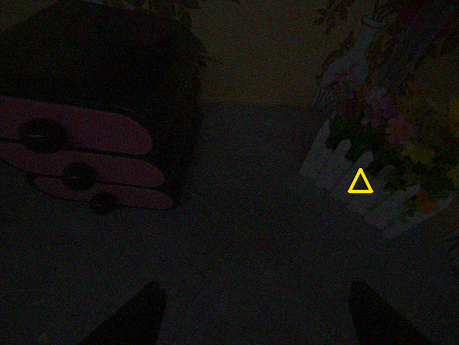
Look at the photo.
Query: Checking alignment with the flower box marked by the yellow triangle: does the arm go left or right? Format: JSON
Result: {"answer": "right"}
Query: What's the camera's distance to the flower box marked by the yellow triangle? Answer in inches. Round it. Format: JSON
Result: {"answer_in": 13}
